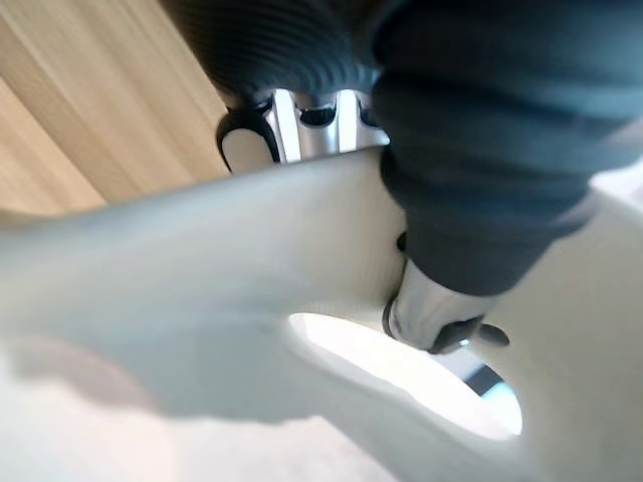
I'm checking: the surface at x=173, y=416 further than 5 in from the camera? no
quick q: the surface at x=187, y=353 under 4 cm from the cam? no
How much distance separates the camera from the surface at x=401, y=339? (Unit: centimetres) Maybe 9.4 cm.
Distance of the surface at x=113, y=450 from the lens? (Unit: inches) It's roughly 3.6 in from the lens.
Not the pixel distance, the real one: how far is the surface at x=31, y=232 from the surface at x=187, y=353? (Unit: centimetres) About 5.9 cm.
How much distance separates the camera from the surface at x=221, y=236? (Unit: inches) Roughly 3.3 in.
